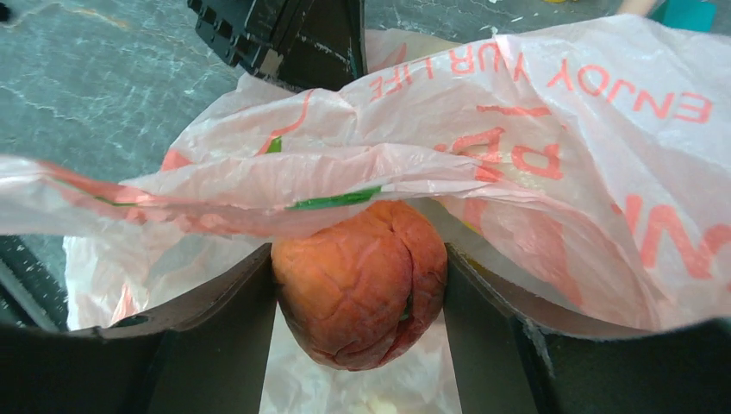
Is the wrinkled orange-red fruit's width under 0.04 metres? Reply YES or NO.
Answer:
NO.
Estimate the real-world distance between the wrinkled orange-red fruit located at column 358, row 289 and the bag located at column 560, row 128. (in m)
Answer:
Around 0.128 metres.
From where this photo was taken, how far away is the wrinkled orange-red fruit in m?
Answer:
Around 0.106 metres.
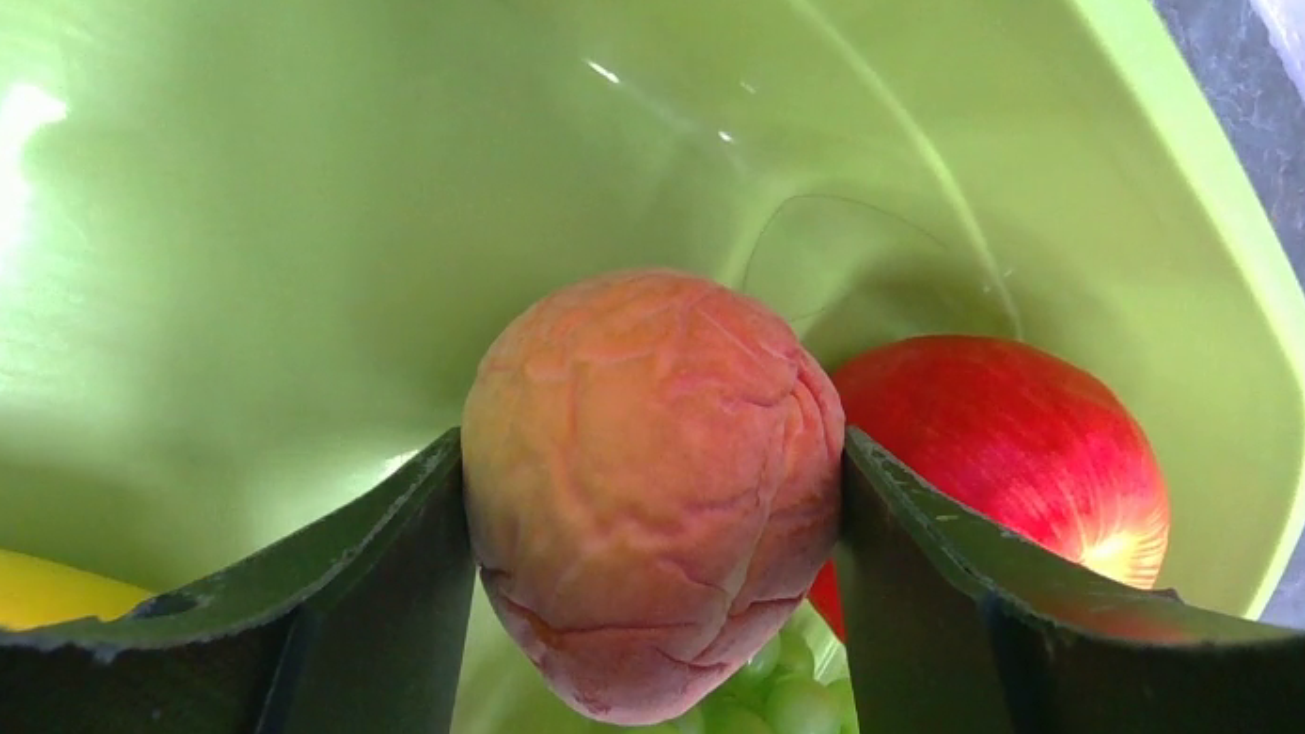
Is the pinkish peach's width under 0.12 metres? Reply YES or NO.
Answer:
YES.
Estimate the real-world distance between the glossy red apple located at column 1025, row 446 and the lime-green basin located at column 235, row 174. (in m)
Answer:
Around 0.143 metres.
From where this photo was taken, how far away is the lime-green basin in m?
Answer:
Around 0.125 metres.
